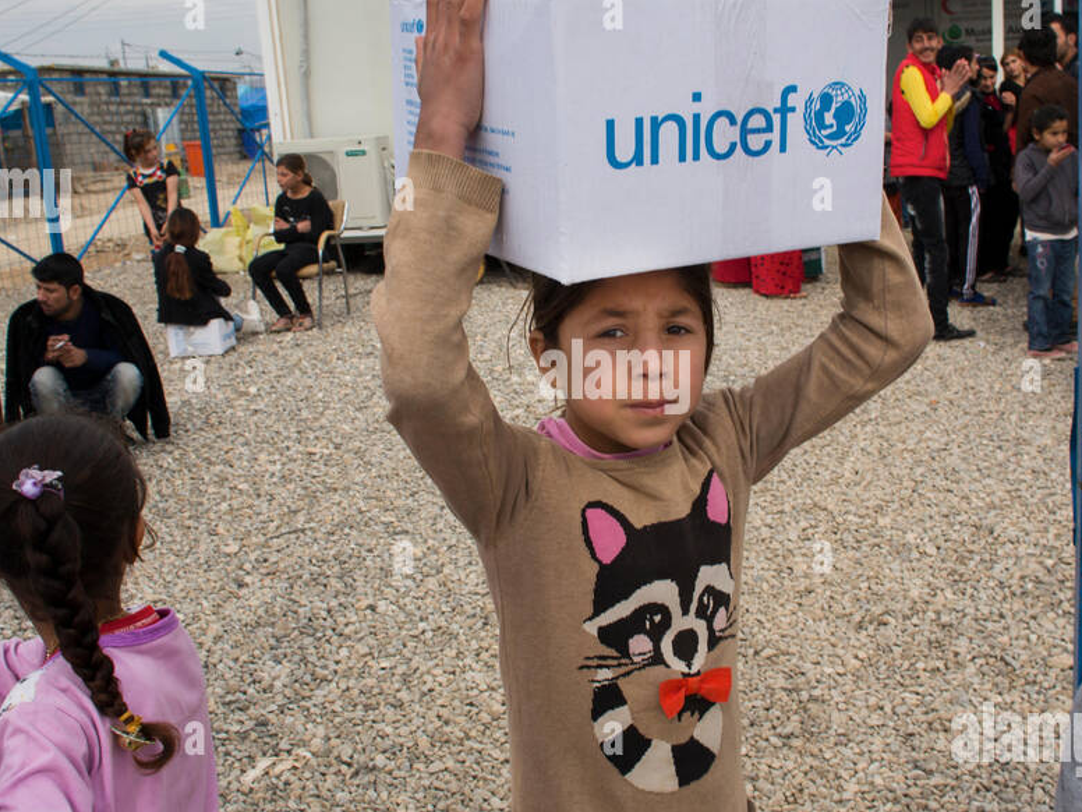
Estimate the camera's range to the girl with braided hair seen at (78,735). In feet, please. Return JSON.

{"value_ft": 4.3}

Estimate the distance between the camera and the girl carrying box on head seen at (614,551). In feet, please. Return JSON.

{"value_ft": 4.6}

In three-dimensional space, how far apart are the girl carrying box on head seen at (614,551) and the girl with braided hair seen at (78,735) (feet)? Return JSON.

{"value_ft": 1.7}

